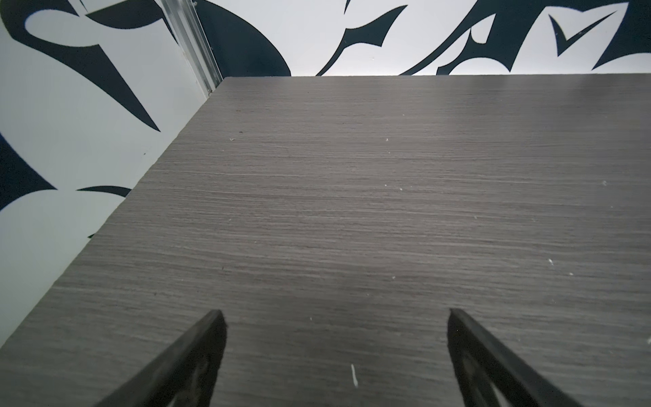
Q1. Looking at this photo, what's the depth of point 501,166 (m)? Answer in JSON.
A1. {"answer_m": 0.233}

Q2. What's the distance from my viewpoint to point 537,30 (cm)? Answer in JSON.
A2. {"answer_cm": 34.9}

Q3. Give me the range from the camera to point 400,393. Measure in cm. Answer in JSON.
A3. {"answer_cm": 12.9}

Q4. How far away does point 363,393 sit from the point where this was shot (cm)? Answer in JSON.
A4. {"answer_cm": 13.0}

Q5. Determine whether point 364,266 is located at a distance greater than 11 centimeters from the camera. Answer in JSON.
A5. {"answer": true}

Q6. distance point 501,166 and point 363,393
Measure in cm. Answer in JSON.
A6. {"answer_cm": 22.9}

